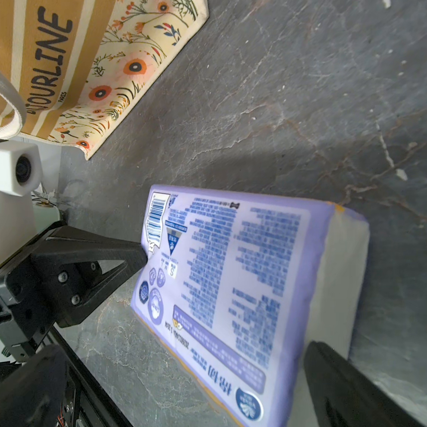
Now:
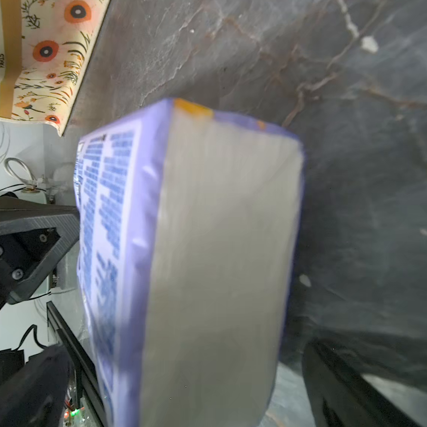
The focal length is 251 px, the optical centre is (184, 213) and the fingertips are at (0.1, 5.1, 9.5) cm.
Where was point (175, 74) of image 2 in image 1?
[232, 144]
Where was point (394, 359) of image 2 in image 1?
[413, 390]
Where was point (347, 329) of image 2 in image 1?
[378, 366]
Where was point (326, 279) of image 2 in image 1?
[363, 328]
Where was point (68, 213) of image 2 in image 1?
[134, 249]
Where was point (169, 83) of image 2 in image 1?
[226, 150]
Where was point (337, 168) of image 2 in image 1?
[374, 249]
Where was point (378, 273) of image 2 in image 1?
[402, 328]
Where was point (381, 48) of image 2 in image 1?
[409, 179]
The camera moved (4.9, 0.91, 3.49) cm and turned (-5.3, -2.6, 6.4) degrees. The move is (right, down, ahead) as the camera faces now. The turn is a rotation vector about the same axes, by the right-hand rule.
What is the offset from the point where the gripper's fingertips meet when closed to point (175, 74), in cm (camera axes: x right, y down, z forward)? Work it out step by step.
In image 1: (232, 144)
Lens distortion: small
Without the rotation = (232, 144) rotated by (5.3, 2.6, -6.4) degrees = (236, 112)
Disparity in x = 236 − 175 = 61 px
Pixels from centre = 236 − 184 = 52 px
Depth = (focal length × move right − pixels from centre × move ahead) ÷ disparity = (251 × 4.9 − 52 × 3.49) ÷ 61 = (1229.9 − 181.48) ÷ 61 = 1048.42 ÷ 61 = 17.2 cm
Right of the camera ≈ -0.7 cm
Down from the camera ≈ -8.9 cm
Offset = (right, down, depth) − fingertips = (-0.7, -8.9, 17.2) − (0.1, 5.1, 9.5) = (-0.8, -14.0, 7.7) cm
Would closing now pinch that exact spot? no
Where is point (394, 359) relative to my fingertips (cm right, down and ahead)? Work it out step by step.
In image 1: (413, 390)
Lens distortion: small
Without the rotation = (413, 390) rotated by (5.3, 2.6, -6.4) degrees = (438, 338)
Disparity in x = 438 − 394 = 44 px
Pixels from centre = 438 − 184 = 254 px
Depth = (focal length × move right − pixels from centre × move ahead) ÷ disparity = (251 × 4.9 − 254 × 3.49) ÷ 44 = (1229.9 − 886.46) ÷ 44 = 343.44 ÷ 44 = 7.8 cm
Right of the camera ≈ 6.6 cm
Down from the camera ≈ 4.3 cm
Offset = (right, down, depth) − fingertips = (6.6, 4.3, 7.8) − (0.1, 5.1, 9.5) = (6.5, -0.8, -1.7) cm
Would closing now pinch that exact spot? no
